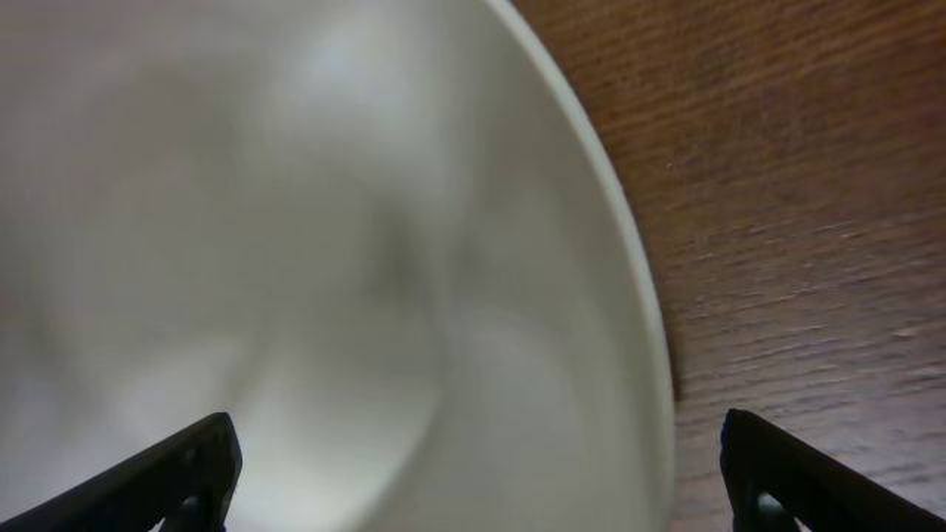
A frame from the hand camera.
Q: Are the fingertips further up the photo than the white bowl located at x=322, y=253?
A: No
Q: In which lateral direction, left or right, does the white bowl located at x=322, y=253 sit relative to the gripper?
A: Left
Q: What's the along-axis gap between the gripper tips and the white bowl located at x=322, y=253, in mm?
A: Approx. 42 mm
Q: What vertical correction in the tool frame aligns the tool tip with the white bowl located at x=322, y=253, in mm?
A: 22 mm up
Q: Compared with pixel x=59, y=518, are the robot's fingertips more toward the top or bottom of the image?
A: Top
